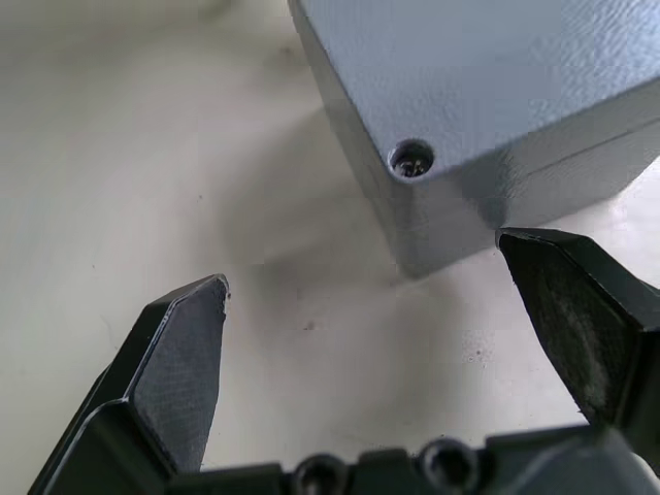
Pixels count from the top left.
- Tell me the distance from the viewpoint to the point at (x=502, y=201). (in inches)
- 3.3 in
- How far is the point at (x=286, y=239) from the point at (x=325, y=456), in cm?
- 7.7 cm
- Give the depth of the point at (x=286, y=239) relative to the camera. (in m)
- 0.126 m
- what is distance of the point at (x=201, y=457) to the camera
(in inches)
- 3.0 in
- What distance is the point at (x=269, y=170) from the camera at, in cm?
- 13.5 cm
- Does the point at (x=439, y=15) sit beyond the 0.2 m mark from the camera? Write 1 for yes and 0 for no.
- 0
